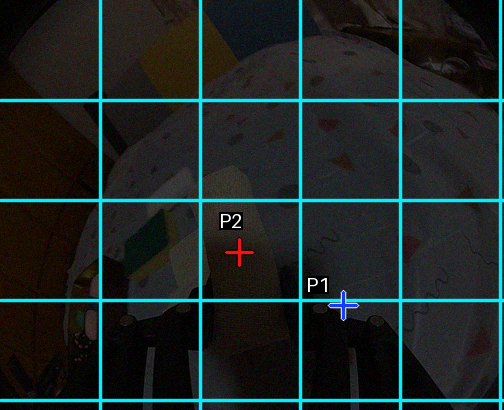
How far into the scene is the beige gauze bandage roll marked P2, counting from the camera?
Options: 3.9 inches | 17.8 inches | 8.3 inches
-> 3.9 inches
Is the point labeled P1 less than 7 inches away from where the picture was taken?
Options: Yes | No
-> Yes
